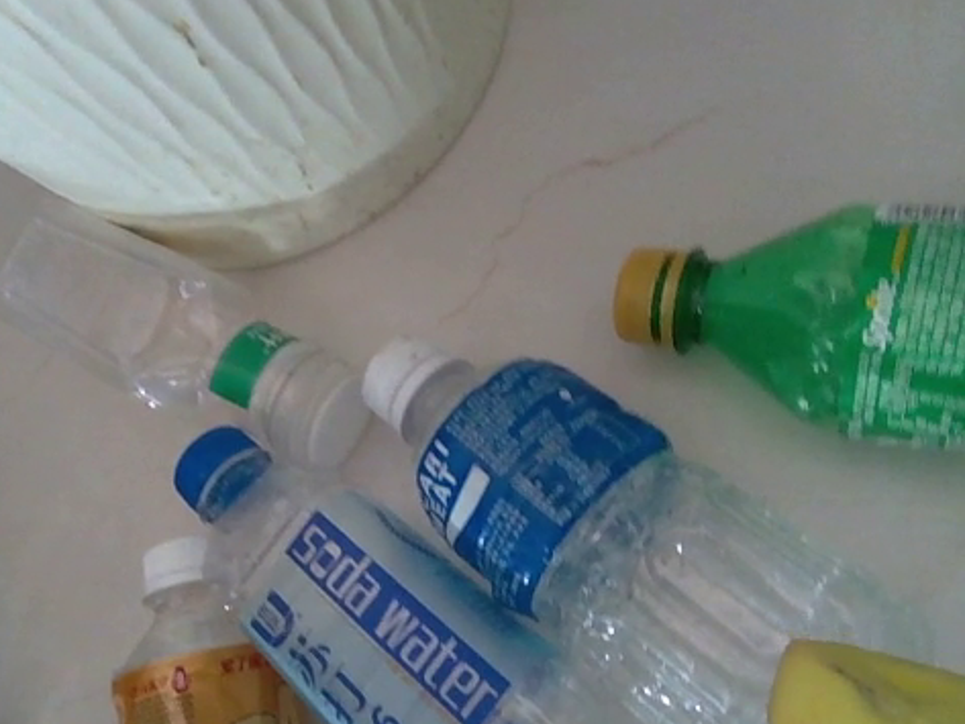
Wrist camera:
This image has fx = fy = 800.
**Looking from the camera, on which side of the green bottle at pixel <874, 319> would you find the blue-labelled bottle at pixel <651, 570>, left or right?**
left

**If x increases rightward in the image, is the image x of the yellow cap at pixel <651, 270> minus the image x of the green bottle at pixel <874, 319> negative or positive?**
negative

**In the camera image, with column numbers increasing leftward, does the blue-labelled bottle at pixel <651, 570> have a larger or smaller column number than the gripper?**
smaller

